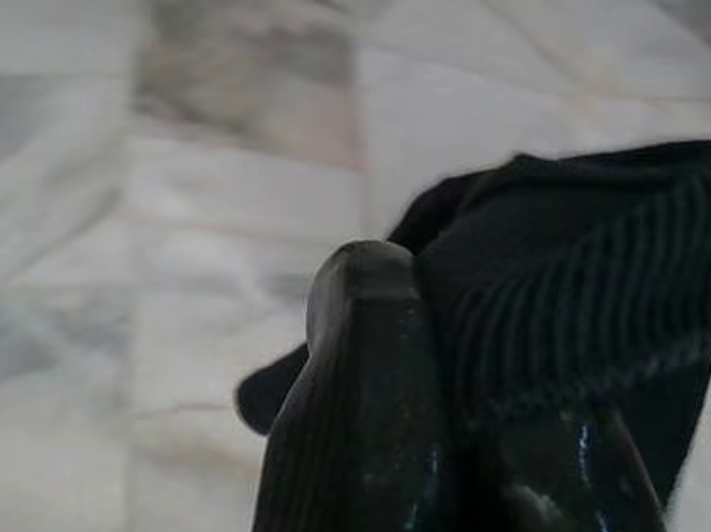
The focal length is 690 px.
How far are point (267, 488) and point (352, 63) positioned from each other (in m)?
0.974

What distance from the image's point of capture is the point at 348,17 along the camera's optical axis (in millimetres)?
1021

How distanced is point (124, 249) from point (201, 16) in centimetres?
37.4

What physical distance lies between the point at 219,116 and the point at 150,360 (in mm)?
337

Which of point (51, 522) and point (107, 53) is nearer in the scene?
point (51, 522)

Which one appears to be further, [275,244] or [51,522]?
[275,244]

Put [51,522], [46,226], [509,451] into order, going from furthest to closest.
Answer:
1. [46,226]
2. [51,522]
3. [509,451]

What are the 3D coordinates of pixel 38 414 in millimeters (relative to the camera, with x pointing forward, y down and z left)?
(753, 159, 340)

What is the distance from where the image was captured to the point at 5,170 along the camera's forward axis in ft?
2.823

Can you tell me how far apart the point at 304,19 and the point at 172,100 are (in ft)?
0.790

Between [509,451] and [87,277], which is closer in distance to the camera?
[509,451]

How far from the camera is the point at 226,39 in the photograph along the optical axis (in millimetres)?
969

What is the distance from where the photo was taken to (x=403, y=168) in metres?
0.928

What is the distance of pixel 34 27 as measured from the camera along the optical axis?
93.5 cm

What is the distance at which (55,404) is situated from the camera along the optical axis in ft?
2.496

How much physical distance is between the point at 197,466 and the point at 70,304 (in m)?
0.243

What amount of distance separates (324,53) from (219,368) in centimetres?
47.9

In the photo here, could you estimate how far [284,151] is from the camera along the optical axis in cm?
91.2

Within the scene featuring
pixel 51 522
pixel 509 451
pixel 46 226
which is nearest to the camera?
pixel 509 451

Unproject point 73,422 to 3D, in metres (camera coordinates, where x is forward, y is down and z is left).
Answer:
(0.754, 0.168, 0.302)

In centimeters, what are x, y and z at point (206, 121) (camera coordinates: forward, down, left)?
(91.3, -19.4, 19.9)

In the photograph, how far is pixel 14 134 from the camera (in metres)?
0.878

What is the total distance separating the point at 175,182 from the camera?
0.878m
